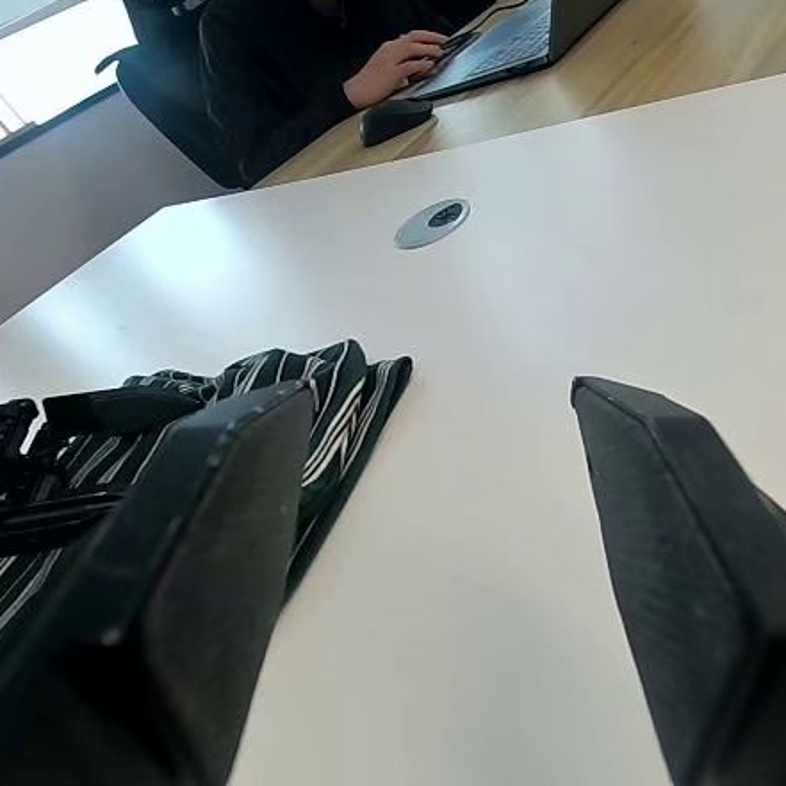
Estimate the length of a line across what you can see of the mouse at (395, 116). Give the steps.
Physical span ≈ 8.6 cm
Opposite edges: (361, 132), (425, 102)
Apparent span = √((425 − 361)² + (132 − 102)²) = 71 px
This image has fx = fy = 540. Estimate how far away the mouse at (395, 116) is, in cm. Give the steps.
Distance from the camera = focal length × physical span / apparent span = 540 × 8.6 / 71 = 65.4 cm
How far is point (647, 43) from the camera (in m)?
0.492
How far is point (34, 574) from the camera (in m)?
0.288
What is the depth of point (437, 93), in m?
0.694
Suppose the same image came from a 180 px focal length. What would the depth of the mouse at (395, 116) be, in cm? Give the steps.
Distance from the camera = focal length × physical span / apparent span = 180 × 8.6 / 71 = 21.8 cm
